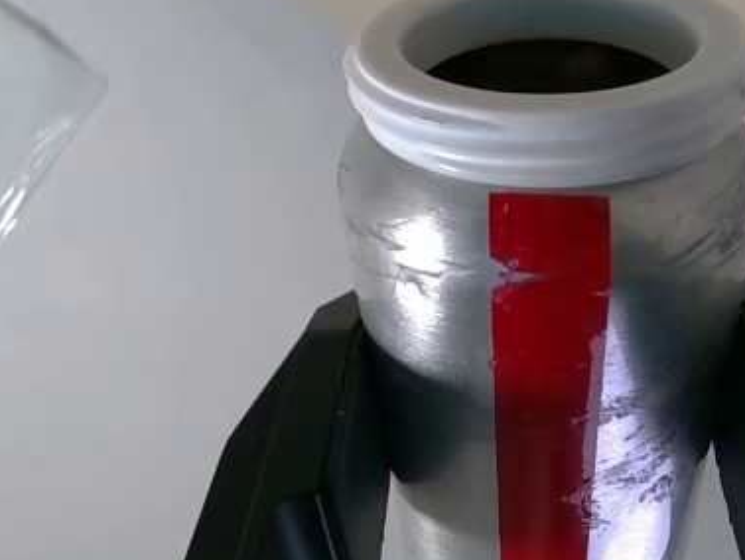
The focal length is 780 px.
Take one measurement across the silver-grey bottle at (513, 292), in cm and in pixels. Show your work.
True size ≈ 4.6 cm
Endpoints: (357, 292), (740, 292)
Size in the image = 740 − 357 = 383 px
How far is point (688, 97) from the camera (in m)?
0.075
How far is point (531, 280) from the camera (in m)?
0.079
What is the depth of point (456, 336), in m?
0.085
